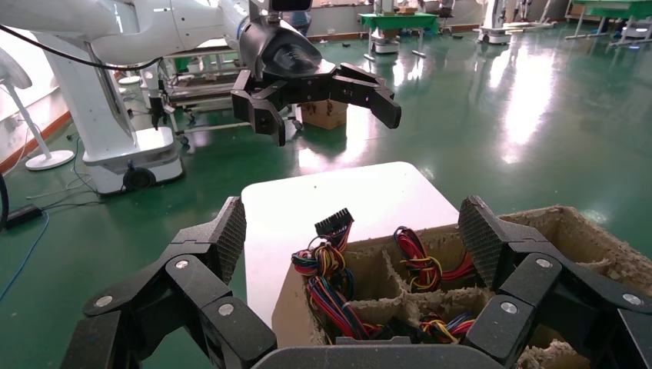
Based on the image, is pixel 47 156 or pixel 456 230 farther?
pixel 47 156

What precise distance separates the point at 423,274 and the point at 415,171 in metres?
0.752

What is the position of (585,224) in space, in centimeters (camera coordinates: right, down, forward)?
(35.2, 5.1, 45.4)

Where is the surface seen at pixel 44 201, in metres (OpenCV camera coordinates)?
(-1.947, 0.091, 2.281)

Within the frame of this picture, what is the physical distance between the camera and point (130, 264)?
1.769m

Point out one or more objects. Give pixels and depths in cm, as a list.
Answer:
- green floor (492,99): 374.8 cm

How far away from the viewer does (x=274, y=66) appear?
35.7cm

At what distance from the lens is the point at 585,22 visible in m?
7.064

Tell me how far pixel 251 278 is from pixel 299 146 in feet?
7.218

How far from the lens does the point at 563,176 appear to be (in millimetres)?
2390

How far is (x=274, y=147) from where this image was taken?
2.865m

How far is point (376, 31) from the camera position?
225.01 inches

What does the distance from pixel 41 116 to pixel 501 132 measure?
4346mm

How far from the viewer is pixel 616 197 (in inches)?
85.29

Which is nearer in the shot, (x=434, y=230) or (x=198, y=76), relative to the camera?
(x=434, y=230)

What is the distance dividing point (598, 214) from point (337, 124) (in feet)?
6.815

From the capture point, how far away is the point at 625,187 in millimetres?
2262

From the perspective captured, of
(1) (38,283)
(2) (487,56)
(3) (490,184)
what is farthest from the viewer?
(2) (487,56)
